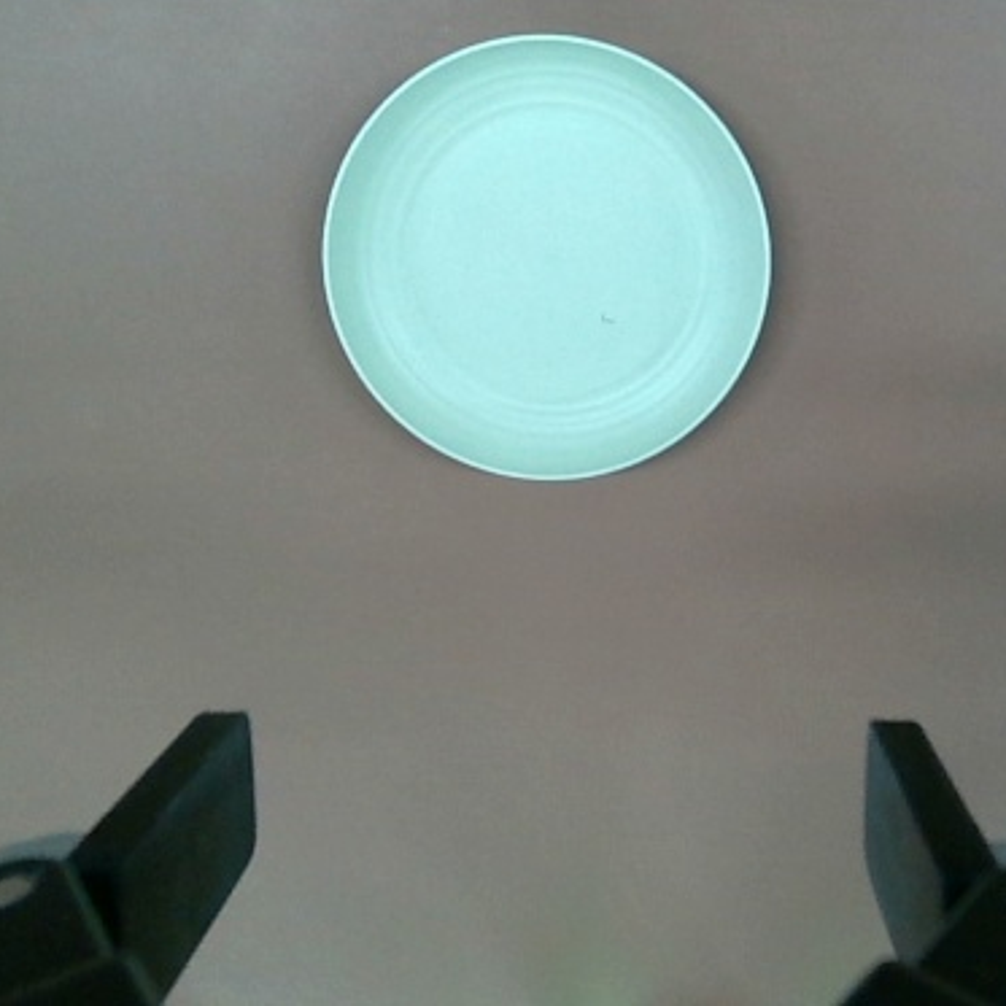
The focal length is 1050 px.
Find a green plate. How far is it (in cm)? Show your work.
Location: (543, 252)
Edges: (324, 257), (770, 257)
Size in the image = 770 - 324 = 446 px
Physical size ~ 22.7 cm
Distance from the camera = focal length * physical size / size in the image = 1050 * 22.7 / 446 = 53.4 cm
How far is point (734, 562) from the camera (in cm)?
58.8
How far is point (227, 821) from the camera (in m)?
0.142
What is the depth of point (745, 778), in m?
0.618
